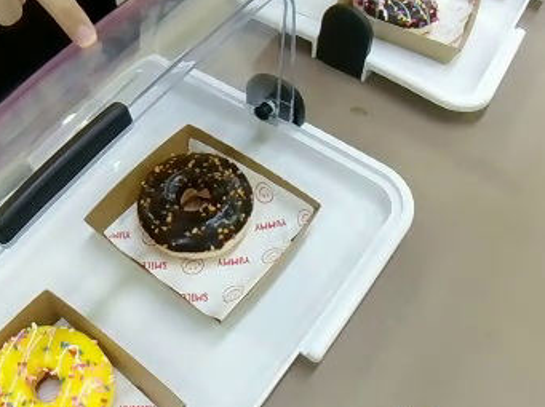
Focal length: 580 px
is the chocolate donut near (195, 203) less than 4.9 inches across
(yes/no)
Yes
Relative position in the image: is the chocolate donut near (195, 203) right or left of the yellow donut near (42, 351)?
Right
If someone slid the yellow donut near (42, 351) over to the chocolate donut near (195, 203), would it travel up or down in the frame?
Up
